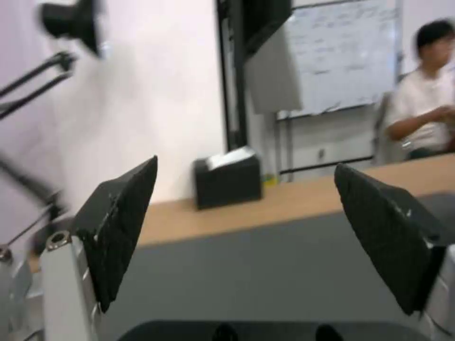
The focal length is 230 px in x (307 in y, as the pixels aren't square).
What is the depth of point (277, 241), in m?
0.470
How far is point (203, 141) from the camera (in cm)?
79.0
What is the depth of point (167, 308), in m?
0.342
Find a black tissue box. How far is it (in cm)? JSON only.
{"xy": [231, 183], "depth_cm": 68.5}
